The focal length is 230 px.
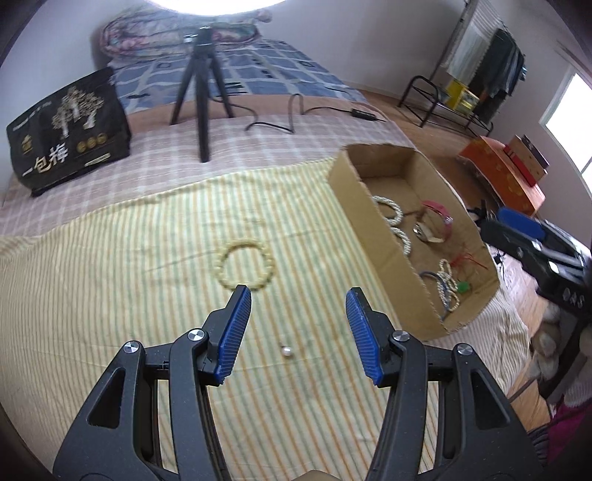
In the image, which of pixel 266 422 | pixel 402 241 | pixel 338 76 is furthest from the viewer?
pixel 338 76

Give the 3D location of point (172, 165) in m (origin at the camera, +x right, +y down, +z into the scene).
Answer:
(-0.178, -0.098, 0.281)

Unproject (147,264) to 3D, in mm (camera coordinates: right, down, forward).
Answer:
(-156, 32, 199)

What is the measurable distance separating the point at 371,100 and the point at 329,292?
1.784 metres

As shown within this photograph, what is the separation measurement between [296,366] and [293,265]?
104 mm

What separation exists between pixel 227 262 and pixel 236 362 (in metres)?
0.099

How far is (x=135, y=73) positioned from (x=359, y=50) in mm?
1568

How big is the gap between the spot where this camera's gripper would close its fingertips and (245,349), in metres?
0.097

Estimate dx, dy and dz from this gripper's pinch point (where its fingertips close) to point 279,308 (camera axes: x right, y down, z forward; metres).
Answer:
(-0.016, 0.037, 0.080)

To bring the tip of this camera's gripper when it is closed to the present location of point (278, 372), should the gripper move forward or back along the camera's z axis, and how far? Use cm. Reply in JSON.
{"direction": "forward", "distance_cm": 4.6}

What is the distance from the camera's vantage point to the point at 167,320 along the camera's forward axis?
0.177 meters

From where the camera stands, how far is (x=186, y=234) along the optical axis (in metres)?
0.229

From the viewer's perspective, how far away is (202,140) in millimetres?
295

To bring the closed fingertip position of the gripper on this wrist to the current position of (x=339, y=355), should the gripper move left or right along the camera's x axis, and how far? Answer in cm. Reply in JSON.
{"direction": "right", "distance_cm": 4.1}

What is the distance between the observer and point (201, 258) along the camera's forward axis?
21.9 cm

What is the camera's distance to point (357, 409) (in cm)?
16.7

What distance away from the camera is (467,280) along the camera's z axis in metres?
0.274

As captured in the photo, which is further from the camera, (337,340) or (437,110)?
(437,110)

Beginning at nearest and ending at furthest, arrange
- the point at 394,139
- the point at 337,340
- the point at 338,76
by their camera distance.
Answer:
the point at 337,340
the point at 394,139
the point at 338,76

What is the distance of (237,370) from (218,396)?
3.1cm

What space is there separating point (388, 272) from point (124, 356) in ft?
0.786

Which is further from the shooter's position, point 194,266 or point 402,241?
point 402,241

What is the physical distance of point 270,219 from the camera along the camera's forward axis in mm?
264

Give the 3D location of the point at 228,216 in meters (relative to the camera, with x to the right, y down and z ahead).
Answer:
(-0.078, -0.019, 0.252)

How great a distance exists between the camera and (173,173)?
10.72 inches

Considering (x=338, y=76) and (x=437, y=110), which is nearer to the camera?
(x=338, y=76)

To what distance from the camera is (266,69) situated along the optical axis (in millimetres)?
633
